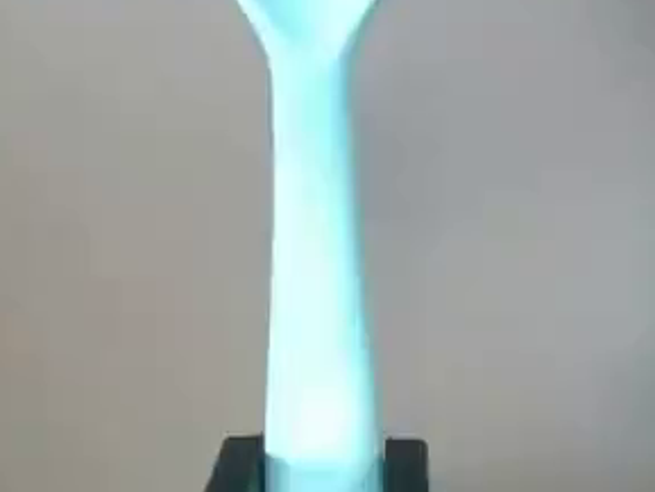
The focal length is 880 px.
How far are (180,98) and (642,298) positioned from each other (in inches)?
5.88

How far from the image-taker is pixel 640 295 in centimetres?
24.3

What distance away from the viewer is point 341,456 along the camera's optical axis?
13.8cm

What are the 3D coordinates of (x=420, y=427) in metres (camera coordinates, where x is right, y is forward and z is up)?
(0.031, 0.297, -0.060)

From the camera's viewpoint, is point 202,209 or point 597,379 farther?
point 202,209

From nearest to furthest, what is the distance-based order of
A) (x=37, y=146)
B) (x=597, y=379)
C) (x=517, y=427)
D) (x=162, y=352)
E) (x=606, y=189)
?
(x=606, y=189)
(x=597, y=379)
(x=517, y=427)
(x=37, y=146)
(x=162, y=352)

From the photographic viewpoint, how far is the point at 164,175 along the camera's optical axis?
11.35 inches

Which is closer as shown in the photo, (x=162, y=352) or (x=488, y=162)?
(x=488, y=162)

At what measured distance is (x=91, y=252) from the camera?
1.044ft

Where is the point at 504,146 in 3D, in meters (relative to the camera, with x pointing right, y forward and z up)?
(0.049, 0.237, 0.027)

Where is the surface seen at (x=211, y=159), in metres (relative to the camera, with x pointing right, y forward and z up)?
(-0.036, 0.277, 0.027)

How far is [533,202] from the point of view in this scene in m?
0.242

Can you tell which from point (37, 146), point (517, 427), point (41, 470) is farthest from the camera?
point (41, 470)

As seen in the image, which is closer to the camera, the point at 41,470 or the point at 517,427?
the point at 517,427

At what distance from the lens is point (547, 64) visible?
0.221 metres

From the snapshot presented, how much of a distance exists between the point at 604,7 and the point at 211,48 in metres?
0.114

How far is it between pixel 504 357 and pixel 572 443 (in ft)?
0.119

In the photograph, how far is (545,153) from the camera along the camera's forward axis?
0.233m

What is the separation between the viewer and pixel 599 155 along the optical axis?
0.747ft

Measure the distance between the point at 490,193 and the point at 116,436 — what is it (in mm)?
196

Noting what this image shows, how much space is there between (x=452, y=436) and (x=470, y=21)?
140mm

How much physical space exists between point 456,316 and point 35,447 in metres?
0.211

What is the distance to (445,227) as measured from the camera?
256 millimetres
